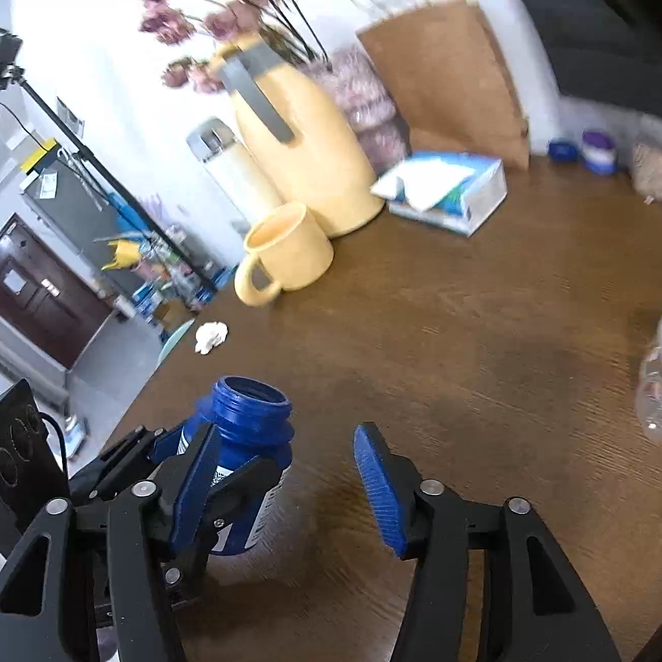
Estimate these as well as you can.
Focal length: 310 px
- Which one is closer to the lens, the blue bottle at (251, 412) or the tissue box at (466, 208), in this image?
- the blue bottle
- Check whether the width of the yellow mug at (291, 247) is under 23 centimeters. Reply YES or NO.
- YES
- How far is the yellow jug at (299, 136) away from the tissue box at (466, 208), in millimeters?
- 206 millimeters
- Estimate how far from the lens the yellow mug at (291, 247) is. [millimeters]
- 350 millimeters
